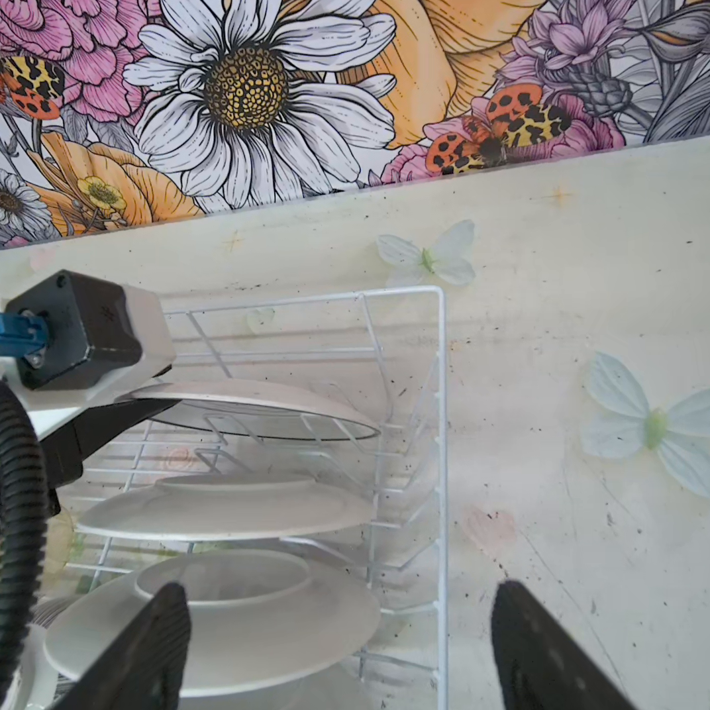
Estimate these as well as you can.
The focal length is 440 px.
The gripper needs to line up with the plate seen at 191,506; what side-to-side move does that take in cm? A rough figure will do. 7 centimeters to the left
How far in front of the tool tip does the plate seen at 191,506 sit along the gripper's axis, ignoring sideways offset in cm? A rough figure will do. 10 centimeters
